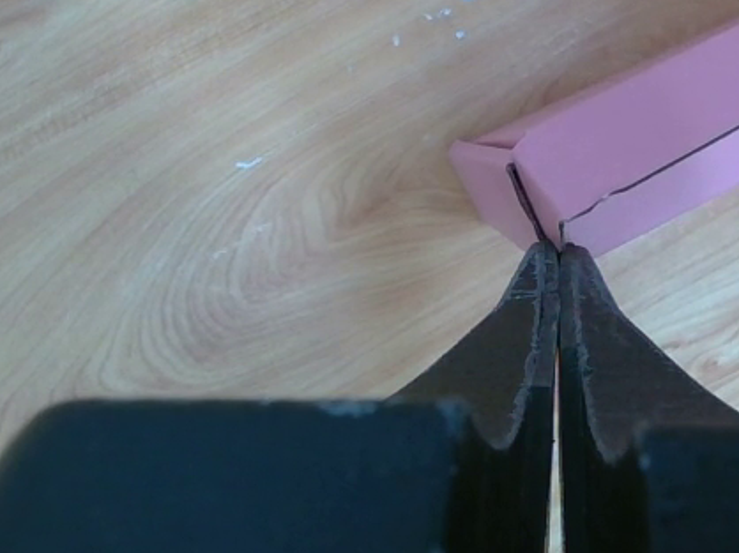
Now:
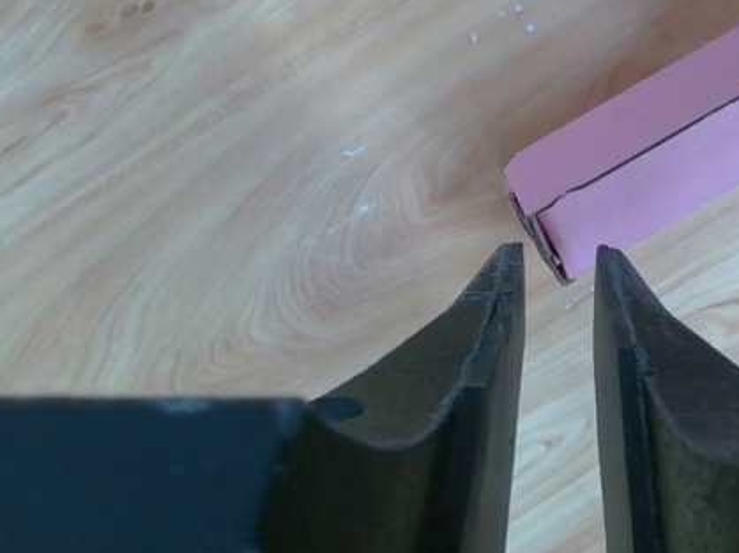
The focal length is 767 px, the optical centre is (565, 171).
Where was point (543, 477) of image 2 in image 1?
hidden
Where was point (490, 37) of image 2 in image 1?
[414, 42]
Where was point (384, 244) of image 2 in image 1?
[278, 273]
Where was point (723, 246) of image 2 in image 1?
[662, 284]
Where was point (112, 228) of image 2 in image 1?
out of view
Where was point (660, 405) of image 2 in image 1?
on the gripper
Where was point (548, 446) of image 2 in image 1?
hidden
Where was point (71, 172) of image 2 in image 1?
out of view
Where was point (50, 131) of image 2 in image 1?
out of view
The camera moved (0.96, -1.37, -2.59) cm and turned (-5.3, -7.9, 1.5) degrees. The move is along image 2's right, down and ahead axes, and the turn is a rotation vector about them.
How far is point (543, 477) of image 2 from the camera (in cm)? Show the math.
In image 1: hidden, so can't triangulate
Estimated depth ≈ 26.1 cm
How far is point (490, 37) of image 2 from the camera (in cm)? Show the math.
In image 1: (414, 42)
Lens distortion: small
Without the rotation = (414, 42) rotated by (5.3, 7.9, -1.5) degrees = (516, -27)
Shift in y = -27 − 37 = -64 px
Pixels from centre = -27 − 171 = -198 px
Depth = (focal length × move down − pixels from centre × move ahead) / shift = (767 × (-1.37) − (-198) × (-2.59)) / (-64) = (-1050.79 − 512.82) / (-64) = -1563.61 / (-64) = 24.4 cm
